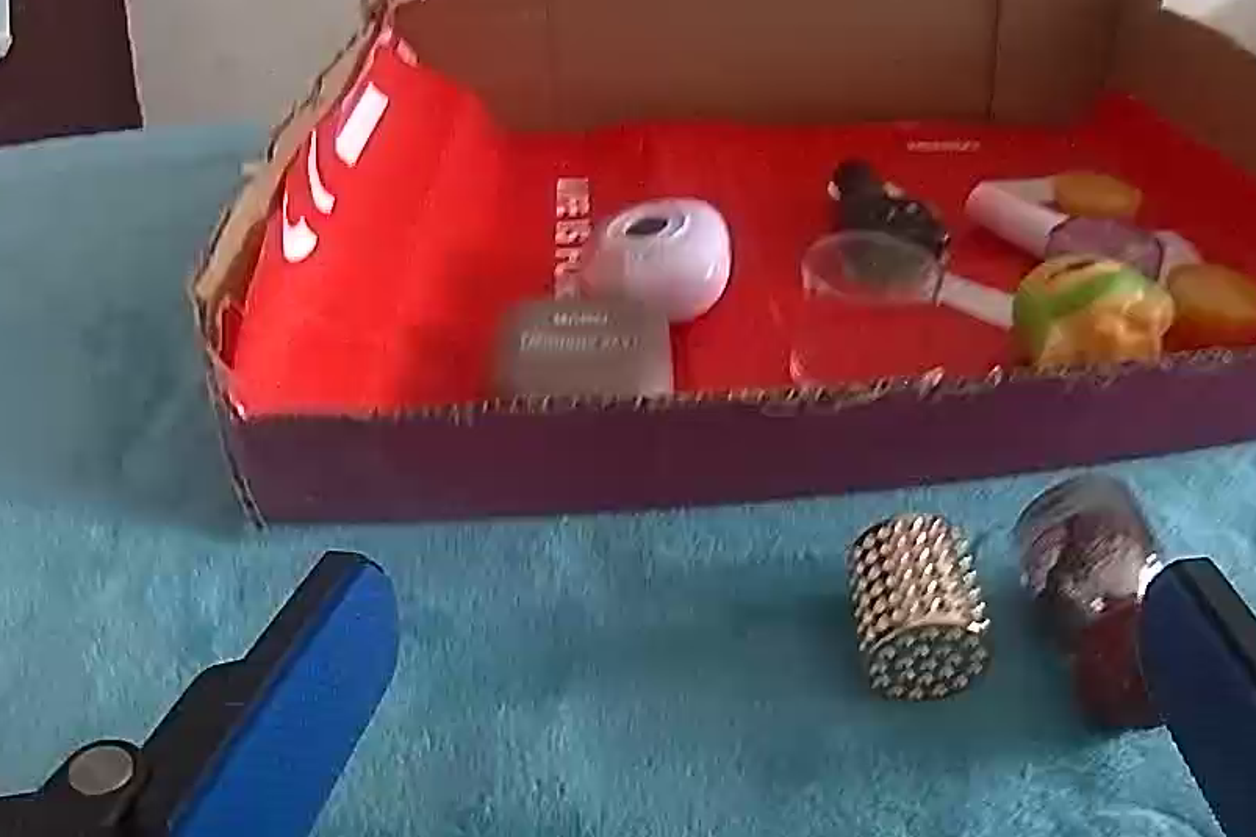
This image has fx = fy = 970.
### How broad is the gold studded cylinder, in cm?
2.5 cm.

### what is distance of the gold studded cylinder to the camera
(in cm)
18.0 cm.

